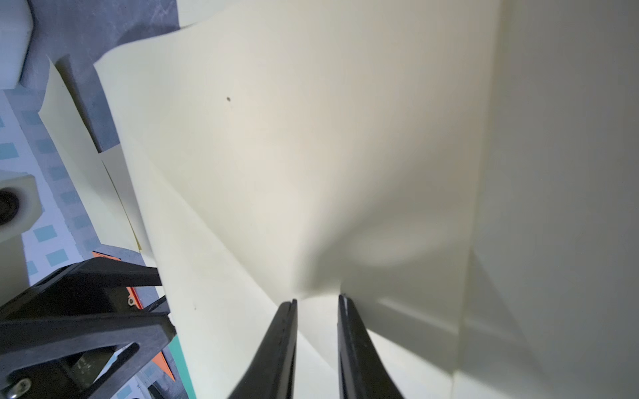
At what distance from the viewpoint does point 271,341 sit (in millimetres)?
75

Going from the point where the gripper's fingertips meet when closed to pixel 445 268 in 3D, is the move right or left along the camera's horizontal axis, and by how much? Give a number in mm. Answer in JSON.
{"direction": "right", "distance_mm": 41}

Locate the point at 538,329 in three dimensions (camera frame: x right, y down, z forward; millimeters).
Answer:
(63, 36, 63)

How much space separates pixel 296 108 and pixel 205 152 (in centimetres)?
5.9

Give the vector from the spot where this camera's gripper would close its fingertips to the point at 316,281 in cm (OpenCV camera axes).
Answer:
(0.0, -1.2, 0.9)

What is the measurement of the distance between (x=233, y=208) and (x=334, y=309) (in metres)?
0.067

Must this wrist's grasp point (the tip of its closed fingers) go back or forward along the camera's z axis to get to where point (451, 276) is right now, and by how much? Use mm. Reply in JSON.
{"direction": "back", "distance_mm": 24}

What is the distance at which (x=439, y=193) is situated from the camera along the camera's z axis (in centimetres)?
6.5

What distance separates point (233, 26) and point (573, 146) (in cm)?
10.3

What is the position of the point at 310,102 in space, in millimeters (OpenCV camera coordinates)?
(-1, -28, 75)

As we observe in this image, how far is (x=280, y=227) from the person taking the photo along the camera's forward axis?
103mm

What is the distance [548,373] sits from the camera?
6.4 cm

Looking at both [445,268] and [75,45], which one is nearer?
[445,268]

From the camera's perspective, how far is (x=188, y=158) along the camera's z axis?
12.0 cm

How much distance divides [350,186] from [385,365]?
76 millimetres

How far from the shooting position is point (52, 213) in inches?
21.08

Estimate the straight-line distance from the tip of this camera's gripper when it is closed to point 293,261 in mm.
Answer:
26

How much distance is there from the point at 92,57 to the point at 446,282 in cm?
26.0

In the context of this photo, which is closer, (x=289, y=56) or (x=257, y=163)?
(x=289, y=56)

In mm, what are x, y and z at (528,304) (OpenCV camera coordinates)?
(60, 29, 62)

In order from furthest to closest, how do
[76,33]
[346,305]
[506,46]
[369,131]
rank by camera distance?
[76,33] > [346,305] > [369,131] > [506,46]

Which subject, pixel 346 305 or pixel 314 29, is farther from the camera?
pixel 346 305

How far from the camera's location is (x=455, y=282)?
0.231 ft

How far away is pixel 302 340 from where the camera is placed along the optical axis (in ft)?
0.405

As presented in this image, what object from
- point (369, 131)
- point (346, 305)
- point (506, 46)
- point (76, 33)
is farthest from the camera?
point (76, 33)

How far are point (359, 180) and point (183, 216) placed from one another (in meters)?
0.121

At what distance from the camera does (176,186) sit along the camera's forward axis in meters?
0.137
